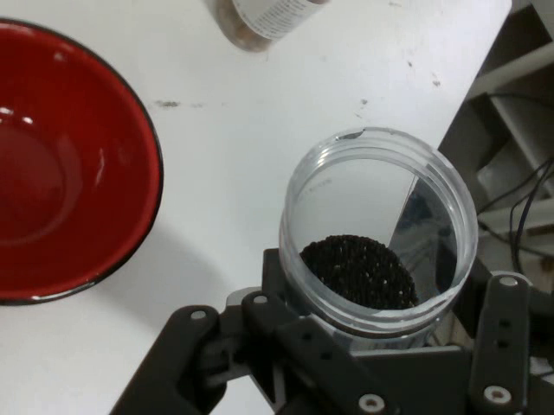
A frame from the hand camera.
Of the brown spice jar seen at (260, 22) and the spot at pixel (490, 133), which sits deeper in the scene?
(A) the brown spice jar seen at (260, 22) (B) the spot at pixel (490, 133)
(B) the spot at pixel (490, 133)
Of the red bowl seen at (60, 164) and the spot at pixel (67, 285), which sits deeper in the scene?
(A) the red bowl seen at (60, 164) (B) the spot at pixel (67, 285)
(A) the red bowl seen at (60, 164)
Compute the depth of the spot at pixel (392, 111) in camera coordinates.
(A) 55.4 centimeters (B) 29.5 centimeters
(A) 55.4 centimeters
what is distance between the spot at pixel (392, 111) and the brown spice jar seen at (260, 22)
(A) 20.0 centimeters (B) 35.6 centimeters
(A) 20.0 centimeters
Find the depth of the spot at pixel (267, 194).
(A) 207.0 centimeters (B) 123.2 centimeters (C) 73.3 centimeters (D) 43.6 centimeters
(D) 43.6 centimeters
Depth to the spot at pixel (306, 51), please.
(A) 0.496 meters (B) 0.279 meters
(A) 0.496 meters
